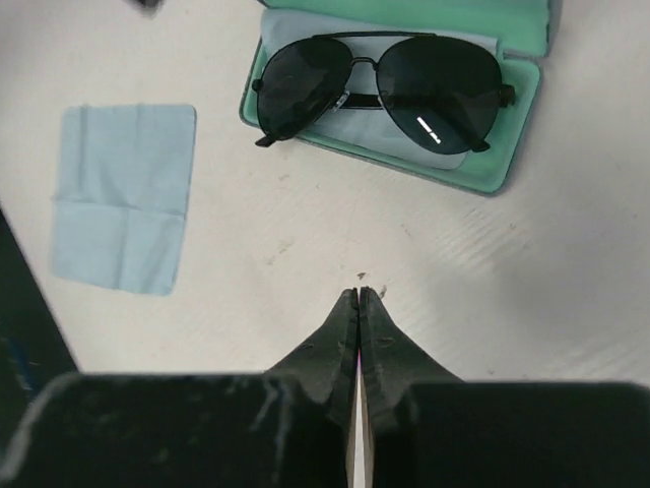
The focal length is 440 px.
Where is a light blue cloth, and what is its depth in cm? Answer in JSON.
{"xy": [127, 144], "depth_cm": 31.6}
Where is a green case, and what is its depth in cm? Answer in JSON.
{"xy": [516, 20], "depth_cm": 21.9}
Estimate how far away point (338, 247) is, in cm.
25.6
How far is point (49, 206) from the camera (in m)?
0.345
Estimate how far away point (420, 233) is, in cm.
23.8
